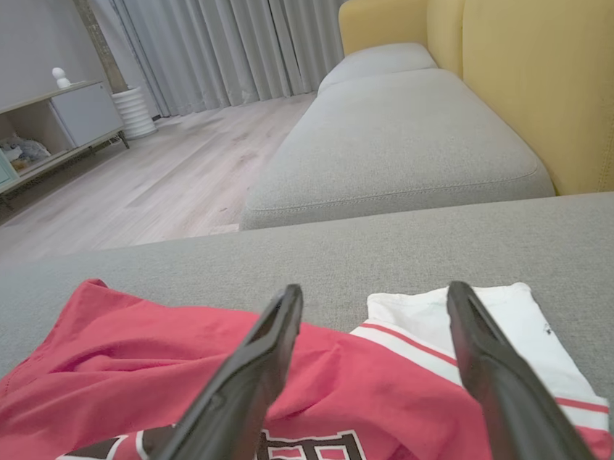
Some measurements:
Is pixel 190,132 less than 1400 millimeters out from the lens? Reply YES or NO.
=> NO
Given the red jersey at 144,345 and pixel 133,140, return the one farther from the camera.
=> pixel 133,140
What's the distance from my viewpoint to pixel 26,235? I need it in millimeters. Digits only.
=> 1904
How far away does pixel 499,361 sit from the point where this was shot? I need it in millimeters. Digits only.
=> 72
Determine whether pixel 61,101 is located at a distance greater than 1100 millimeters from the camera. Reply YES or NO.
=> YES
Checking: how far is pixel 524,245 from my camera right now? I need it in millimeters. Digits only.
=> 314
